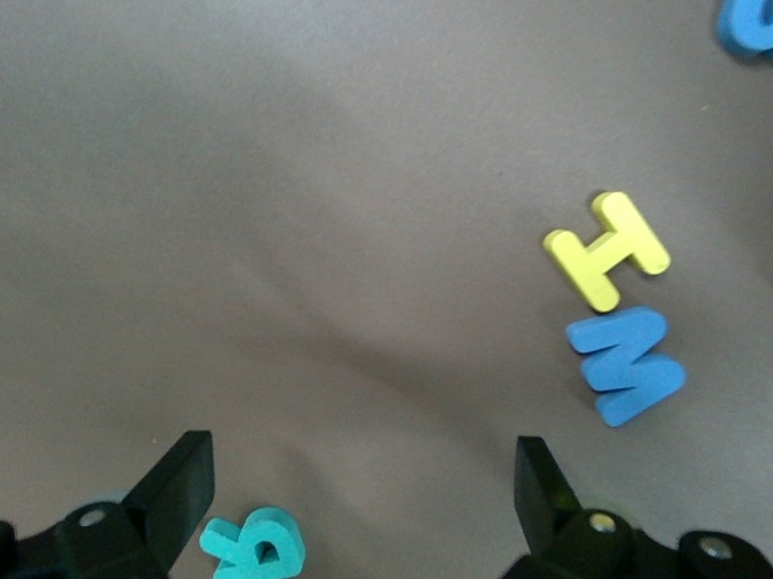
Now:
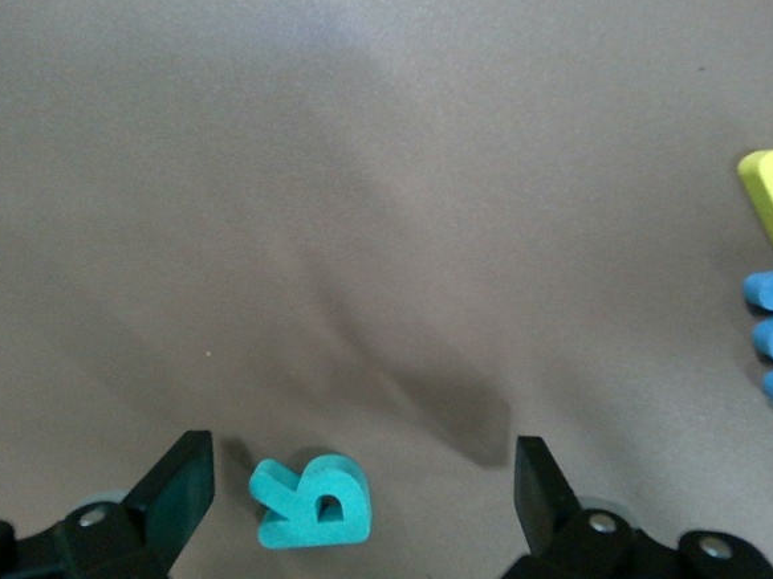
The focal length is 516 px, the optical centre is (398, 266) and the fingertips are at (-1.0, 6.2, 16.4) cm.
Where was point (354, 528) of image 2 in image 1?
[289, 566]
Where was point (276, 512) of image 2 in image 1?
[224, 560]
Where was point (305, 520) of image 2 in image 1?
[250, 563]
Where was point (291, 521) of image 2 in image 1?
[237, 566]
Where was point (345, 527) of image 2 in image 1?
[282, 566]
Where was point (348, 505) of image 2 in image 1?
[282, 549]
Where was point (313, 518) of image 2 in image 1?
[255, 561]
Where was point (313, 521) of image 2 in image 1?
[256, 564]
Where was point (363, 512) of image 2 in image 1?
[295, 553]
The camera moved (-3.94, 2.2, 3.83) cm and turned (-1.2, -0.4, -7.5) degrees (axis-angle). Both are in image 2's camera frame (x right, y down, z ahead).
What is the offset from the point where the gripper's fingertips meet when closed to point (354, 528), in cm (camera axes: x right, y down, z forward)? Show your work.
Match in image 1: (289, 566)
Lens distortion: small
With the camera's turn undone = (289, 566) rotated by (1.2, 0.4, 7.5) degrees = (257, 535)
Parallax in x = 257 - 354 = -97 px
Pixels from centre = 257 - 398 = -141 px
Depth = (focal length * move right - pixels from centre * move ahead) / parallax = (516 * (-3.94) - (-141) * 3.83) / (-97) = (-2033.04 - (-540.03)) / (-97) = -1493.01 / (-97) = 15.4 cm
Right of the camera = (x - centre x) * depth / focal length = (354 - 398) * 15.4 / 516 = -1.3 cm
Down from the camera = (y - centre y) * depth / focal length = (528 - 266) * 15.4 / 516 = 7.8 cm
From the fingertips = (right, down, depth) - fingertips = (-1.3, 7.8, 15.4) - (-1.0, 6.2, 16.4) = (-0.3, 1.6, -1.0) cm
Would closing now pinch that exact spot? maybe
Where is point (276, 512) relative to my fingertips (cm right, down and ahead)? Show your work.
Match in image 1: (224, 560)
Lens distortion: small
With the camera's turn undone = (224, 560) rotated by (1.2, 0.4, 7.5) degrees = (194, 521)
Parallax in x = 194 - 276 = -82 px
Pixels from centre = 194 - 398 = -204 px
Depth = (focal length * move right - pixels from centre * move ahead) / parallax = (516 * (-3.94) - (-204) * 3.83) / (-82) = (-2033.04 - (-781.32)) / (-82) = -1251.72 / (-82) = 15.3 cm
Right of the camera = (x - centre x) * depth / focal length = (276 - 398) * 15.3 / 516 = -3.6 cm
Down from the camera = (y - centre y) * depth / focal length = (512 - 266) * 15.3 / 516 = 7.3 cm
From the fingertips = (right, down, depth) - fingertips = (-3.6, 7.3, 15.3) - (-1.0, 6.2, 16.4) = (-2.6, 1.1, -1.1) cm
Would closing now pinch that exact spot? maybe
